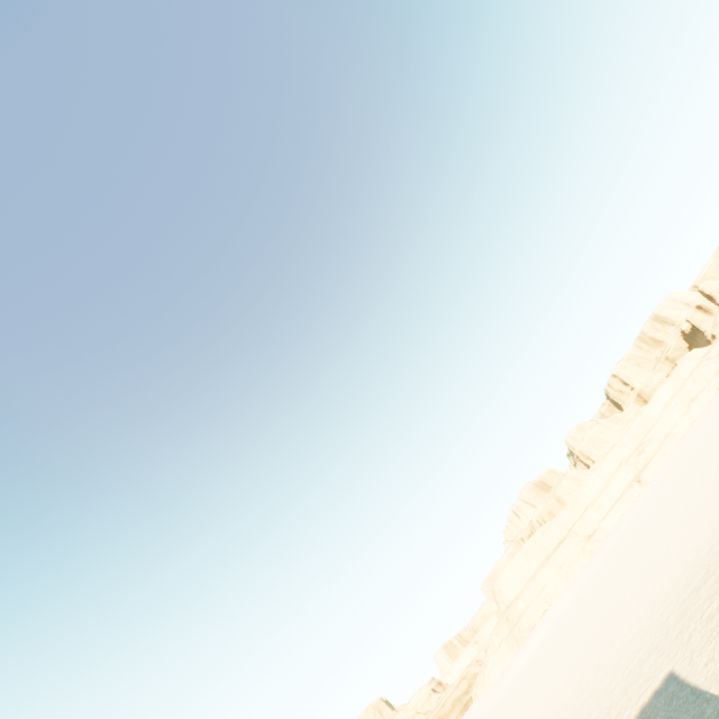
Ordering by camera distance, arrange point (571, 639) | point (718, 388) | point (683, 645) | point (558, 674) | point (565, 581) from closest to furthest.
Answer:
point (683, 645), point (558, 674), point (571, 639), point (565, 581), point (718, 388)

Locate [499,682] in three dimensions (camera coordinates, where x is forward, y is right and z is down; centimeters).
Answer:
(5369, 2089, 4823)

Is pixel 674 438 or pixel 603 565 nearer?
pixel 603 565

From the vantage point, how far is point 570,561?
216ft

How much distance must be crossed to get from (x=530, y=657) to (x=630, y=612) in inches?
1454

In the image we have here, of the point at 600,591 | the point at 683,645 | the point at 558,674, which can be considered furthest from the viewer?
the point at 600,591

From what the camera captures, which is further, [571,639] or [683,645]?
[571,639]

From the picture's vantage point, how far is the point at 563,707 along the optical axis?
1969cm

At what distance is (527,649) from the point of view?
166ft

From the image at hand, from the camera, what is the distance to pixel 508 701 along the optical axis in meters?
39.3

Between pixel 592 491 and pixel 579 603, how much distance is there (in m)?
41.9

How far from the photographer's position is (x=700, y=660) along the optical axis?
34.9ft

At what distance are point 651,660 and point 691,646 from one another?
9.87 feet

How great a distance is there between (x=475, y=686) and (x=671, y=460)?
5585 centimetres

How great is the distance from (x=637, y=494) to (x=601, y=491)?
8422 millimetres

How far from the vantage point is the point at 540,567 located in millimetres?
69188

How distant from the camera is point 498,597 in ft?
237

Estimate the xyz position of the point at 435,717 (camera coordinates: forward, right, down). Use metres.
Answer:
(72.56, 15.31, 72.22)

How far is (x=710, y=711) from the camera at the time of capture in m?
8.68

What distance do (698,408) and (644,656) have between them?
77.2 metres

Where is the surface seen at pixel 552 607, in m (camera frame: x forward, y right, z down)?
(55.78, 29.90, 38.44)

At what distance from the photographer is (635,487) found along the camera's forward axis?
67625mm

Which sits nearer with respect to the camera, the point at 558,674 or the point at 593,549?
the point at 558,674
